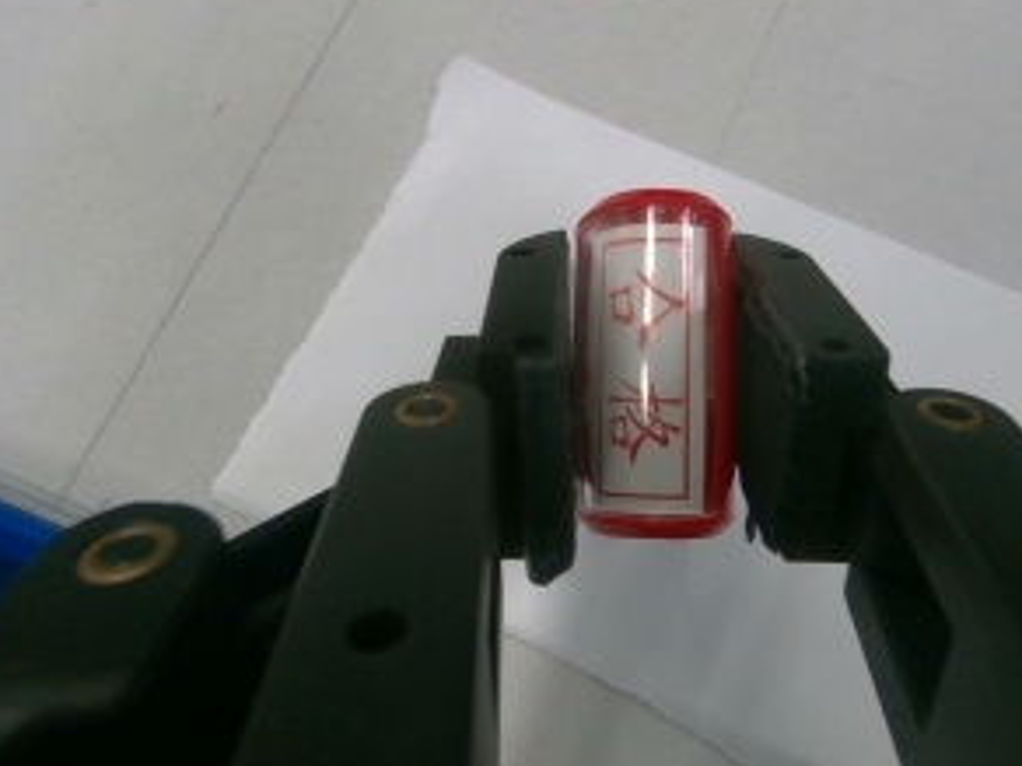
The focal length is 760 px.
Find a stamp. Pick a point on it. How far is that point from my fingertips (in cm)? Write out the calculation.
Where the fingertips would meet: at (628, 338), depth ≈ 10.8 cm
Stamp: at (652, 372), depth ≈ 10.1 cm
Forward = object depth - fingertip depth = 10.1 - 10.8 = -0.7 cm
Right of the fingertips ≈ 0.3 cm
Down from the fingertips ≈ 0.5 cm
Total distance = √(forward² + right² + down²) = √((-0.7)² + 0.3² + 0.5²) = 0.9 cm
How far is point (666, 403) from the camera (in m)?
0.101
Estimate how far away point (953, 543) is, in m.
0.063
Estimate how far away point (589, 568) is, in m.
0.150
